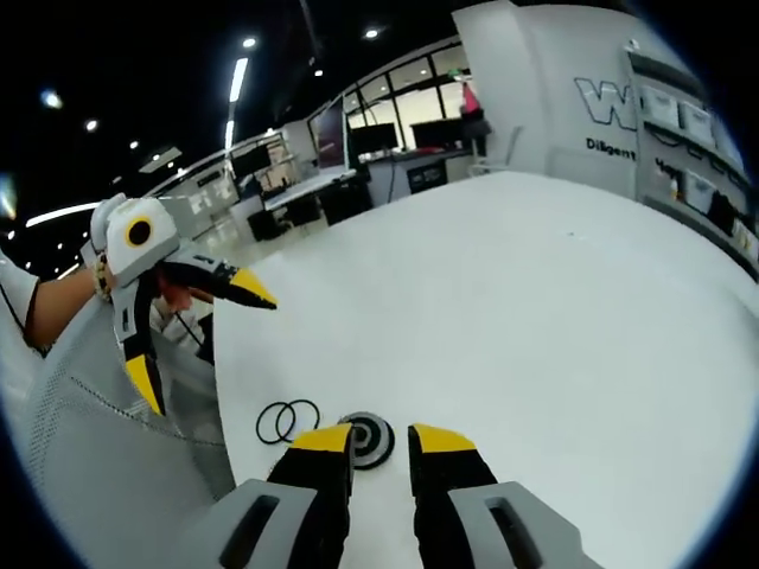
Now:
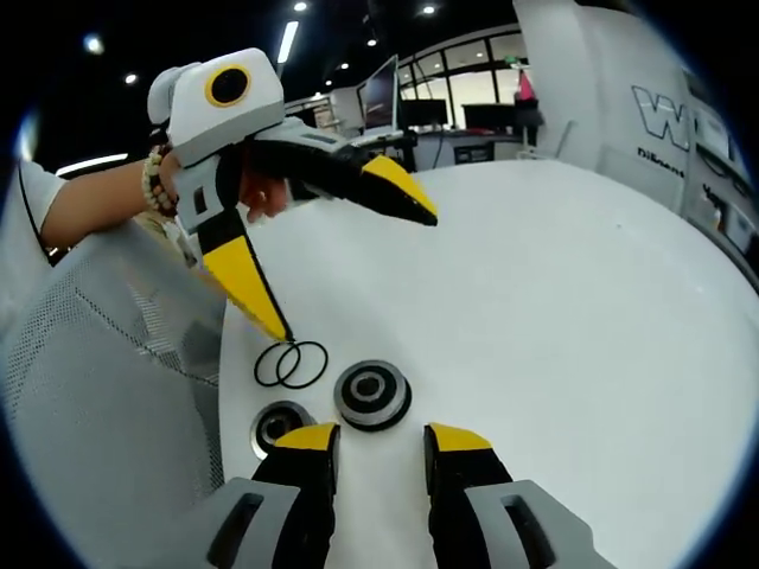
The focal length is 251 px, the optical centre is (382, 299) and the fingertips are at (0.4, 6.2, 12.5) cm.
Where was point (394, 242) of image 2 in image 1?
[360, 281]
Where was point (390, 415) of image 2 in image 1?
[379, 456]
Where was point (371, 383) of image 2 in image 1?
[360, 432]
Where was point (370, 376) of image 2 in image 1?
[359, 426]
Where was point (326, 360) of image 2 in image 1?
[318, 416]
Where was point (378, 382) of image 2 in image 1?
[366, 431]
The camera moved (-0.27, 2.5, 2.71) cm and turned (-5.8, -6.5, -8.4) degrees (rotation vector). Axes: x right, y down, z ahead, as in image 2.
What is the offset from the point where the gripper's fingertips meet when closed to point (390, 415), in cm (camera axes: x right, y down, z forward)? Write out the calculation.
In image 1: (379, 456)
Lens distortion: too large to triangulate
Depth ≈ 12.4 cm
Right of the camera ≈ 0.4 cm
Down from the camera ≈ 6.2 cm
From the fingertips = (right, down, depth) - fingertips = (0.4, 6.2, 12.4) - (0.4, 6.2, 12.5) = (0.0, 0.0, -0.1) cm
Between the fingers? yes
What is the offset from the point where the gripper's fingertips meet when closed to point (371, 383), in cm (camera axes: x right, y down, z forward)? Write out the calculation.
In image 1: (360, 432)
Lens distortion: too large to triangulate
Depth ≈ 13.7 cm
Right of the camera = (x - centre x) * depth / focal length = (371 - 382) * 13.7 / 251 = -0.6 cm
Down from the camera = (y - centre y) * depth / focal length = (383 - 299) * 13.7 / 251 = 4.6 cm
From the fingertips = (right, down, depth) - fingertips = (-0.6, 4.6, 13.7) - (0.4, 6.2, 12.5) = (-1.0, -1.6, 1.2) cm
Between the fingers? maybe
